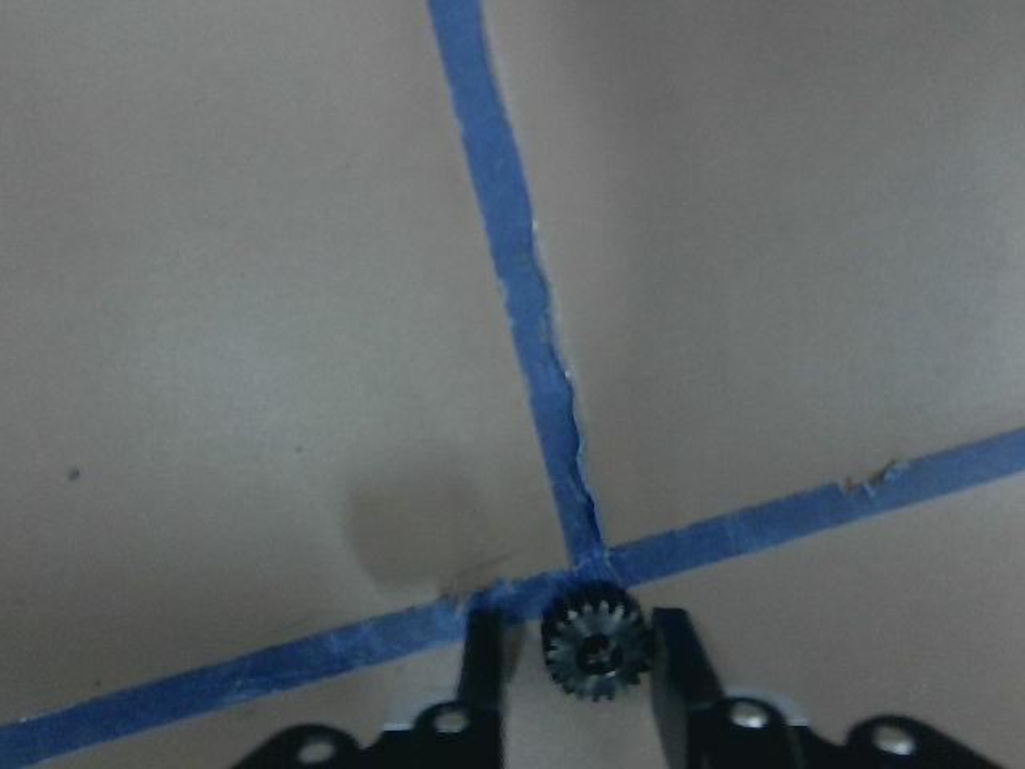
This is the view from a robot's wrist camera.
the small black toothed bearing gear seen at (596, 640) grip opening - 2.2 cm
